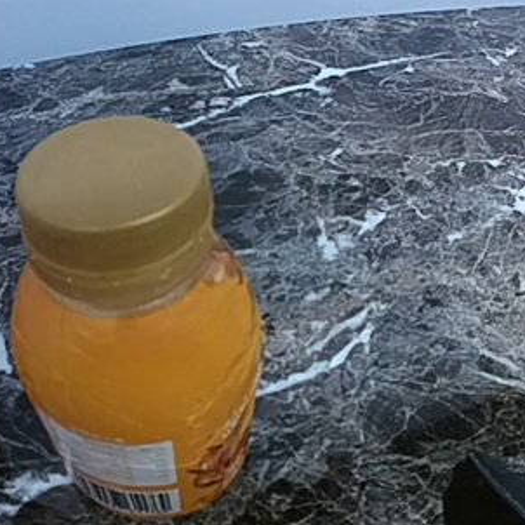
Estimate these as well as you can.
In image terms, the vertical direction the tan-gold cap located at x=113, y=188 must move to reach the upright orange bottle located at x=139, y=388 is down.
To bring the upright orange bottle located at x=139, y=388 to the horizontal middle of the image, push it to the right.
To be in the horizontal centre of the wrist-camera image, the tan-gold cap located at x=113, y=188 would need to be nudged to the right.
